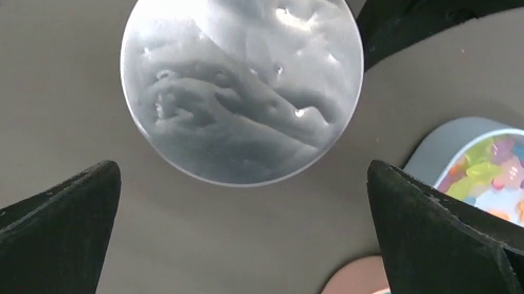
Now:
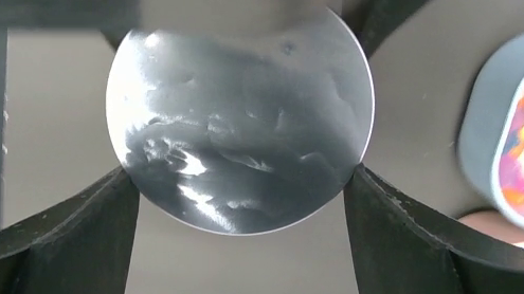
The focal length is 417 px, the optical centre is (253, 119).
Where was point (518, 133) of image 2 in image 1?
hidden
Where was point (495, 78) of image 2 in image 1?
[439, 143]
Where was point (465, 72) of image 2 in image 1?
[415, 131]
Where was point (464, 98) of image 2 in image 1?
[407, 153]
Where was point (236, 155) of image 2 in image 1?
[236, 104]
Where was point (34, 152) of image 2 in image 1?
[9, 54]
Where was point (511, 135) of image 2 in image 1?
hidden
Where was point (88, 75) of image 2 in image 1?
[95, 3]
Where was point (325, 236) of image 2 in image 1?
[249, 234]
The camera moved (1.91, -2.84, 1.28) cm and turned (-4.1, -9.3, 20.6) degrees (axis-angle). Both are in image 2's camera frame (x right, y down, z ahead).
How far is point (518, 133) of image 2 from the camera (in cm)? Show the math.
Same point in image 1: hidden, so can't triangulate
Depth ~ 22.4 cm
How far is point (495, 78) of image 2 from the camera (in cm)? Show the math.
Same point in image 1: (439, 143)
Lens distortion: small
Corrected for the turn = (439, 143) rotated by (4.1, 9.3, -20.6) degrees = (517, 28)
Parallax in y = 28 - 78 = -50 px
Pixels from centre = 28 - 119 = -91 px
Depth = (focal length * move down - pixels from centre * move ahead) / parallax = (417 * (-2.84) - (-91) * 1.28) / (-50) = (-1184.28 - (-116.48)) / (-50) = -1067.8 / (-50) = 21.4 cm
